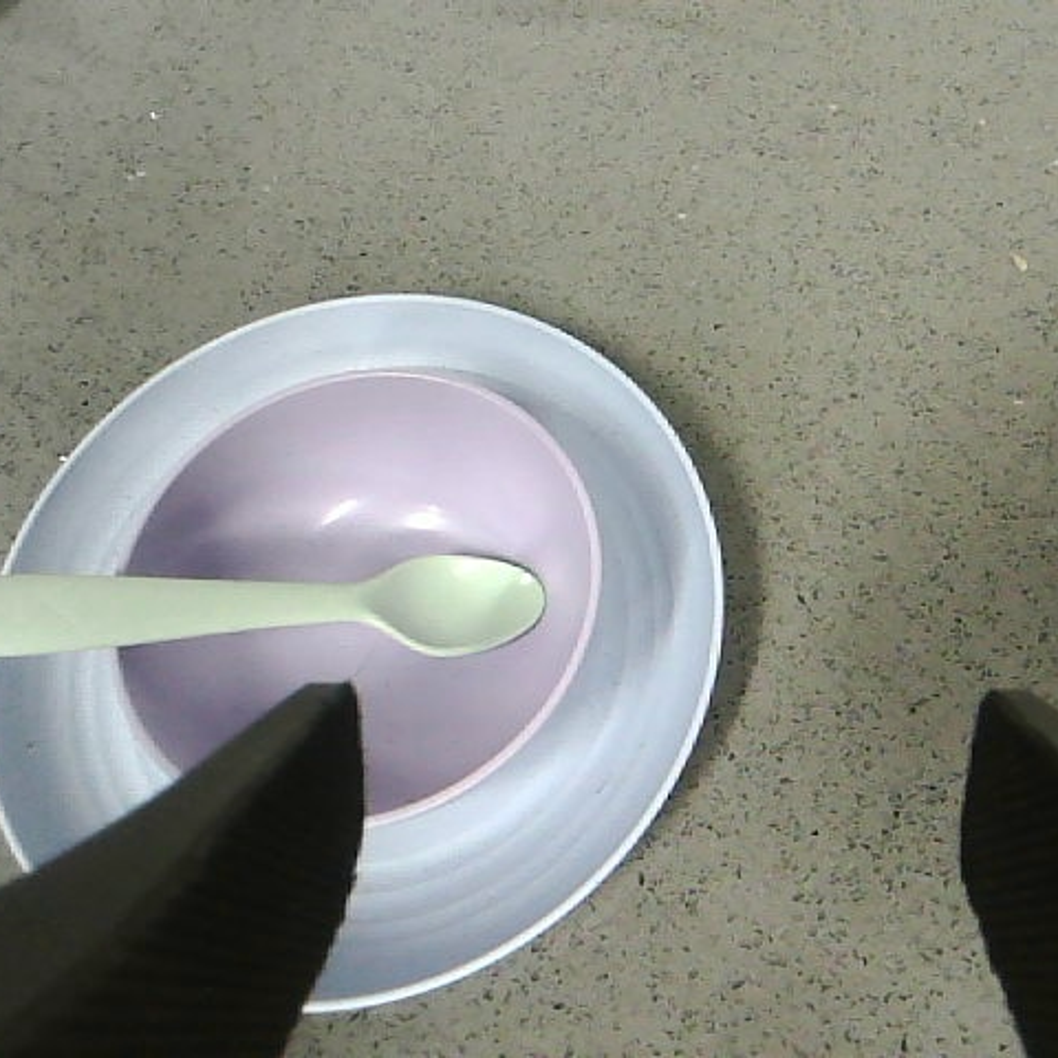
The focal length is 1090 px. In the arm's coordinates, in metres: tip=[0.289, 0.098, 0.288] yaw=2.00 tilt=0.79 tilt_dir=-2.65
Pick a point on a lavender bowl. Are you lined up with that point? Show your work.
Lavender bowl: at (369, 472)
Going straight down, the gripper lands at: (697, 899)
Gap right in the image ~ -0.107 m
Gap up in the image ~ 0.129 m
Image right, in the arm's axes = (cos(yaw), sin(yaw)) = (cos(2.00), sin(2.00)) = (-0.416, 0.909)
Image up, in the arm's axes = (-sin(yaw), cos(yaw)) = (-0.909, -0.416)
Move = gap right * image right + gap up * image up = -0.107 * (-0.416, 0.909) + 0.129 * (-0.909, -0.416) = (-0.073, -0.151) m
New position = tip + move = (0.289, 0.098) + (-0.073, -0.151) = (0.216, -0.053) m
Length of the move = sqrt((-0.073)**2 + (-0.151)**2) = 0.168 m
Lined up (within 0.02 m)? 0.168 >= 0.02, so no
